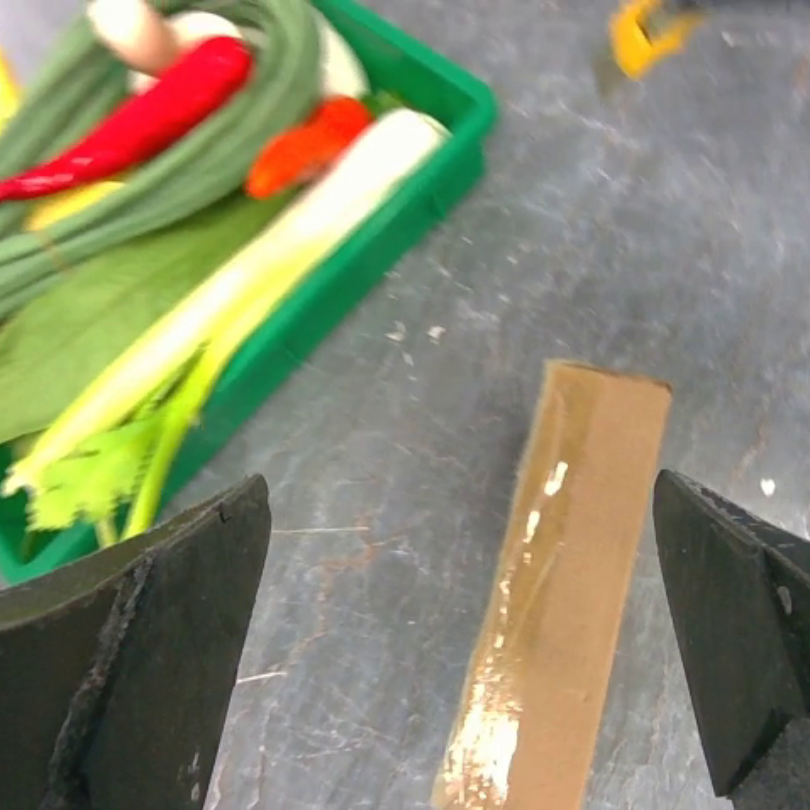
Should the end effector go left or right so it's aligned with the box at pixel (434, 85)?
Should be left.
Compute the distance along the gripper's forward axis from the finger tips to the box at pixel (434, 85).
31.7cm or so.
